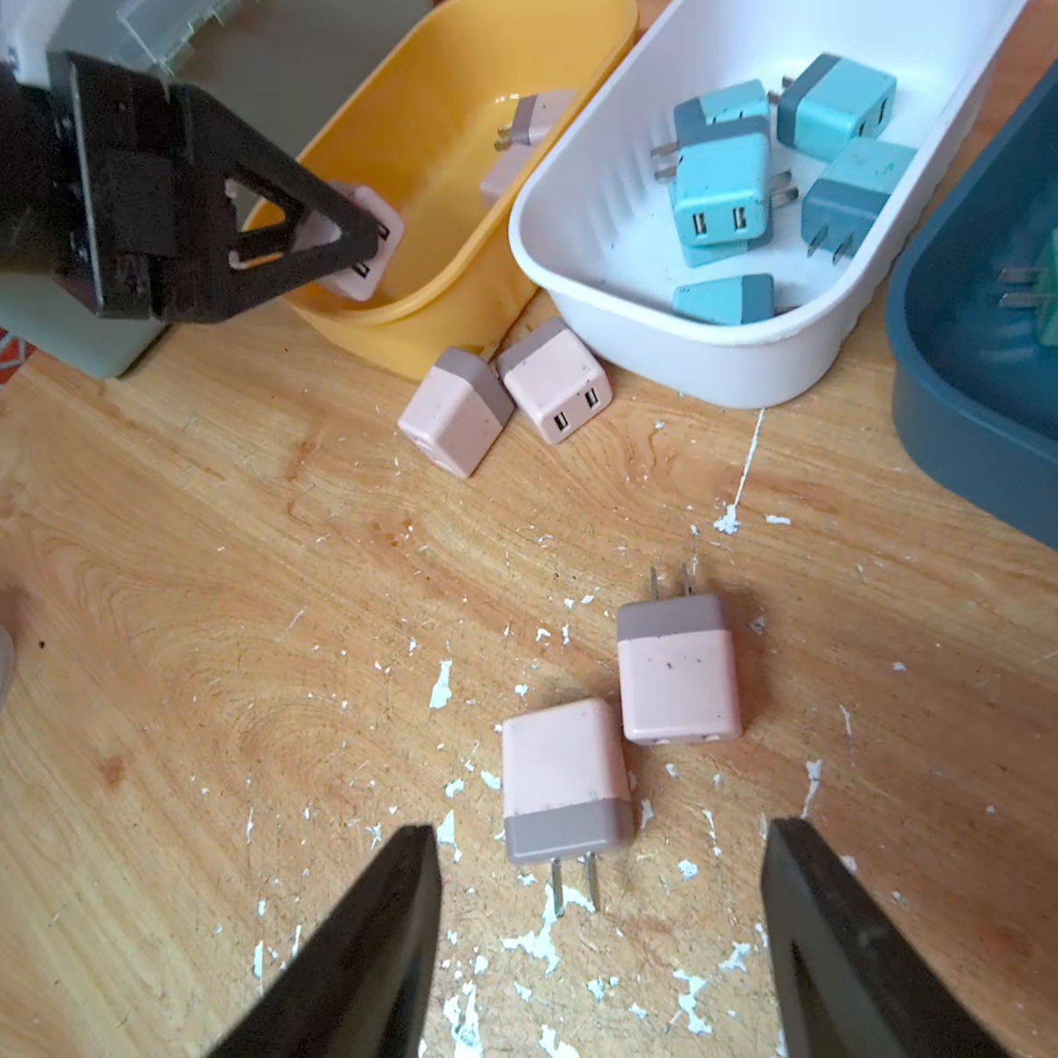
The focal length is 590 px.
Compared to the white plastic tray at (x=592, y=218), is the pink plug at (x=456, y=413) down or up on screen?
Down.

In terms of width, is the pink plug larger than 8.7 cm?
Nope.

